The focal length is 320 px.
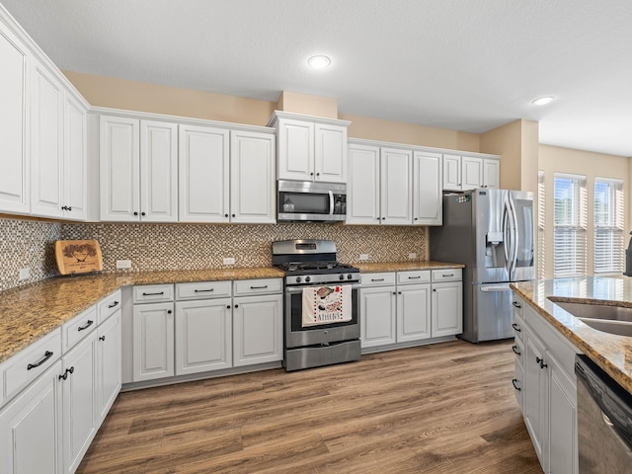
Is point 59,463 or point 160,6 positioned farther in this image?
point 160,6

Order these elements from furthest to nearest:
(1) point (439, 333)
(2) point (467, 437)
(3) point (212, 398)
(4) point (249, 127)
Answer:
(1) point (439, 333), (4) point (249, 127), (3) point (212, 398), (2) point (467, 437)

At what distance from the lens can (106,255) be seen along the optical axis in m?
2.96

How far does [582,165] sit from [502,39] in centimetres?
444

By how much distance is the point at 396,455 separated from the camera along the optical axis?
71.8 inches

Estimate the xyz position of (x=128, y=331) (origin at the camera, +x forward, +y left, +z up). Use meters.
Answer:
(2.53, 1.50, -0.76)

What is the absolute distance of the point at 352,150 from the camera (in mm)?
3590

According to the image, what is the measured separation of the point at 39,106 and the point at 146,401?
7.03ft

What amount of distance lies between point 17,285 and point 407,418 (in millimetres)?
2840

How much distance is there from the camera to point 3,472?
999 millimetres

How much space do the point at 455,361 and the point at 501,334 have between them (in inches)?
39.3

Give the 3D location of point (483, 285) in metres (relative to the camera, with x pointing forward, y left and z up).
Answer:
(3.64, -1.93, -0.56)

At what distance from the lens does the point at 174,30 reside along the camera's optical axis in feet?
7.61

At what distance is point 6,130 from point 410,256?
3.98m

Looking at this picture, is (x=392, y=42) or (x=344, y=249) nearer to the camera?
(x=392, y=42)

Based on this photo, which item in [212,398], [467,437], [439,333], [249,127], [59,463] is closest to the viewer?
[59,463]

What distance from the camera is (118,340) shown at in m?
2.36

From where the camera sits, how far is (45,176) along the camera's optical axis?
6.40 ft

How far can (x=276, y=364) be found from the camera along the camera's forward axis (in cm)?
302

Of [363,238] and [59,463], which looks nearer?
[59,463]

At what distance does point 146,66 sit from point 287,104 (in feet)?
4.33

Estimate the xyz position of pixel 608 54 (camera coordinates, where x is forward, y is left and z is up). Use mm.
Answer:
(2605, -2421, 1506)

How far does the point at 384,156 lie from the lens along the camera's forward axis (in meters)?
3.74
